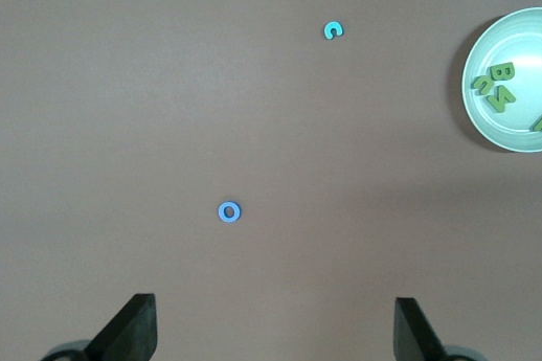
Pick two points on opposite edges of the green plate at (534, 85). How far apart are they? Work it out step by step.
Real size ≈ 19.8 cm
Edge pixels: (534, 7), (534, 151)
Size in pixels = 151 − 7 = 144 px
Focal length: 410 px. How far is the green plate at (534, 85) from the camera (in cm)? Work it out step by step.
Distance from the camera = focal length × real size / size in pixels = 410 × 19.8 / 144 = 56.4 cm
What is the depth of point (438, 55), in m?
0.582
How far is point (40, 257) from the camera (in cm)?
65.1
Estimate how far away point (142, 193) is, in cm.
62.9
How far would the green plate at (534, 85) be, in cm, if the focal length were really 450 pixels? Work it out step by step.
Distance from the camera = focal length × real size / size in pixels = 450 × 19.8 / 144 = 61.9 cm
